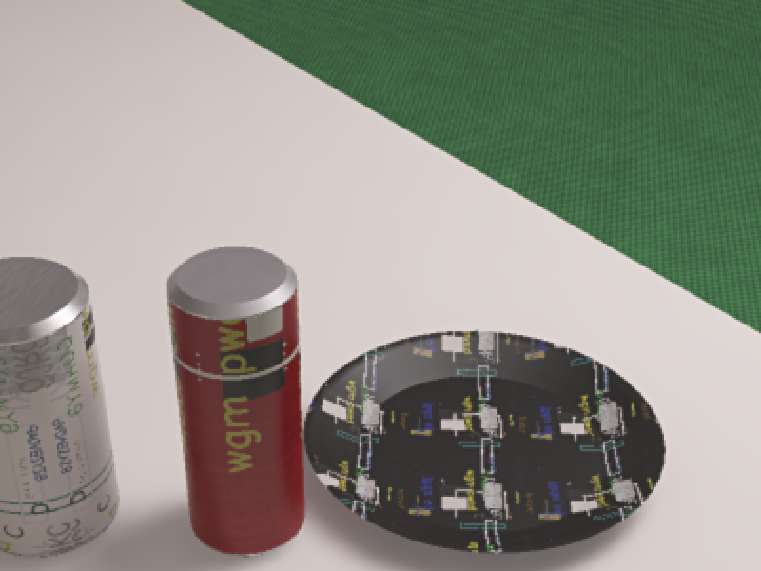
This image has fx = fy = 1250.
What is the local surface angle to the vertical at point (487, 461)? 90°
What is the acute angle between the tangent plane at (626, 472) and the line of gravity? 64°
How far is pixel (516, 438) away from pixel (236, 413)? 17 cm
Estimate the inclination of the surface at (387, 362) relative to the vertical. 62°
